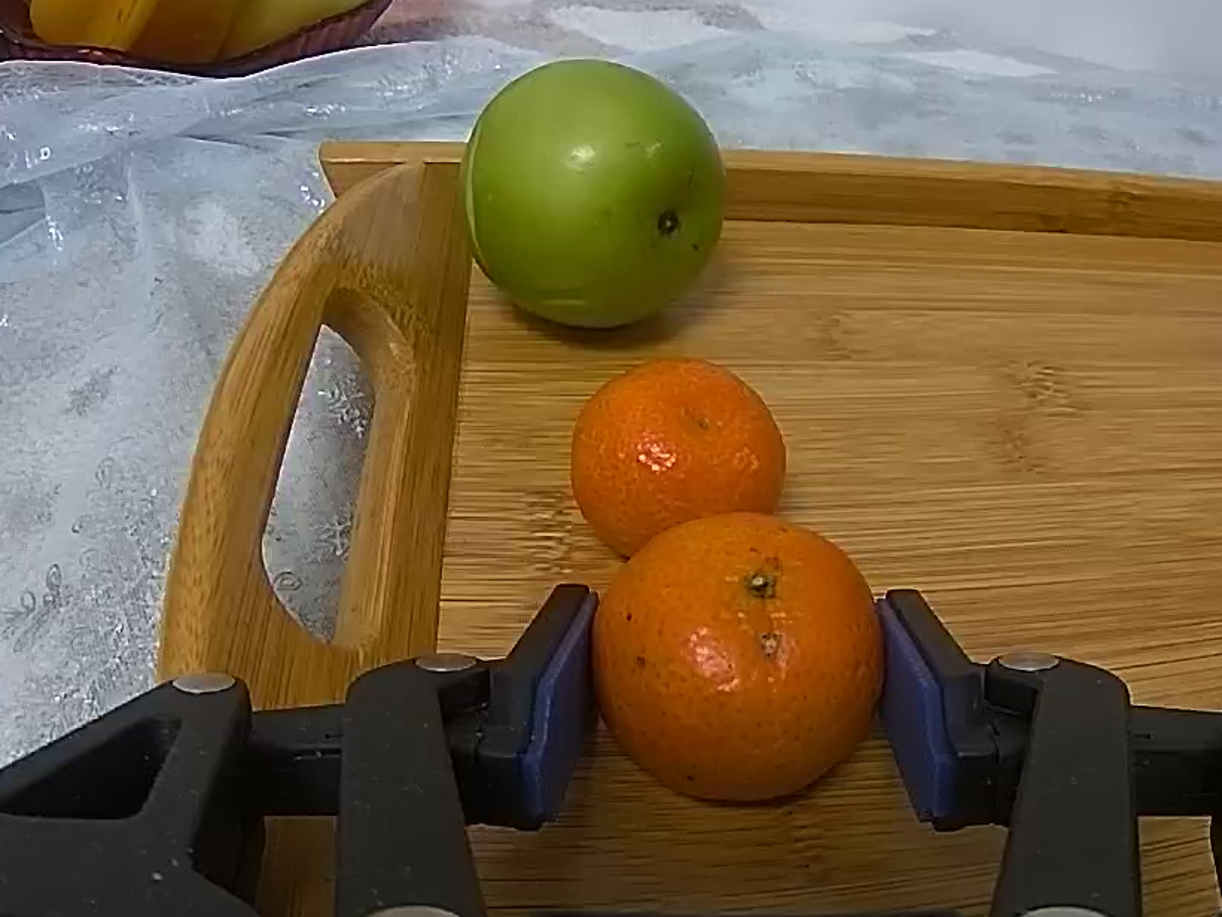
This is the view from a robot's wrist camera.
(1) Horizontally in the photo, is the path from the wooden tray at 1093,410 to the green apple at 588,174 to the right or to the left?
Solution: left
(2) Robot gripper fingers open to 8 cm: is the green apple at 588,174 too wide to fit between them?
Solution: no
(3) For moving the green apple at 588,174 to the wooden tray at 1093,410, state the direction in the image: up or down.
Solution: down
